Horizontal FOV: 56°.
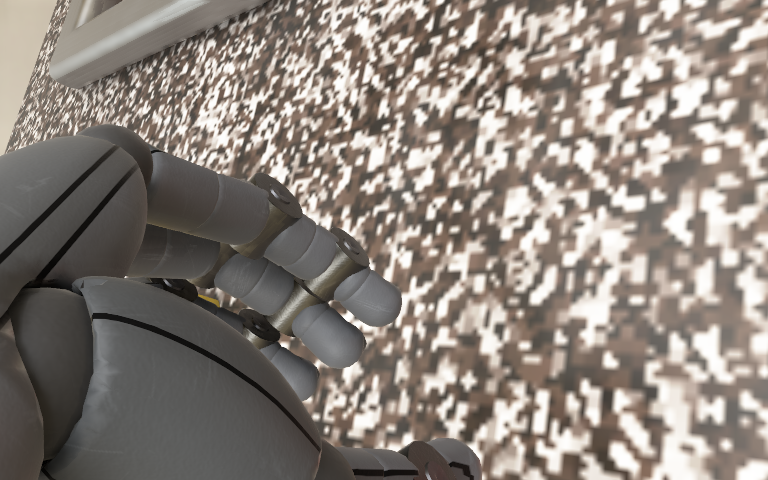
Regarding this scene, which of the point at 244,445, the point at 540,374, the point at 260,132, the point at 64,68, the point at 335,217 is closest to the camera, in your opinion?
the point at 244,445

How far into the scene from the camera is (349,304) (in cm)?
16.2

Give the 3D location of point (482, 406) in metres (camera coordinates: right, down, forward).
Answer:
(0.032, 0.054, 0.233)

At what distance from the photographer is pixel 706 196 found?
0.205m

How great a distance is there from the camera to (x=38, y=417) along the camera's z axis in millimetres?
70

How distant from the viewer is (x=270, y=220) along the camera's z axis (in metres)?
0.146

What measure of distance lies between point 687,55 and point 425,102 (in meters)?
0.107

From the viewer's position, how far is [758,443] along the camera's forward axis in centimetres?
17.7

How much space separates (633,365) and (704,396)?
2.1 centimetres

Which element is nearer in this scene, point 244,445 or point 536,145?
point 244,445

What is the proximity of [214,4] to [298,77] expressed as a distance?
3.70 inches

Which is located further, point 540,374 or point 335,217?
point 335,217

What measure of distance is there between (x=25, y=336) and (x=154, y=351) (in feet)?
0.042

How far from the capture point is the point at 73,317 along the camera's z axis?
7.7 cm

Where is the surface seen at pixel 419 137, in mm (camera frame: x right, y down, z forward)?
(14, -42, 294)

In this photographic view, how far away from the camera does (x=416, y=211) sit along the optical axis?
28.1cm

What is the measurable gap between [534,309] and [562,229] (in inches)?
1.08

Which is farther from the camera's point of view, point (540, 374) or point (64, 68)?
point (64, 68)

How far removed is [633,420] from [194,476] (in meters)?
0.151

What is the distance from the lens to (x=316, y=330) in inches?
6.56

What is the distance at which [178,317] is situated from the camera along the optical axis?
3.24 inches

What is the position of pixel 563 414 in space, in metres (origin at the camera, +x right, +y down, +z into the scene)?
(0.053, 0.051, 0.213)

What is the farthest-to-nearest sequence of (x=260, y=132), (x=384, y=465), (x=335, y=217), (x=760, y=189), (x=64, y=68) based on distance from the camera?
1. (x=64, y=68)
2. (x=260, y=132)
3. (x=335, y=217)
4. (x=760, y=189)
5. (x=384, y=465)
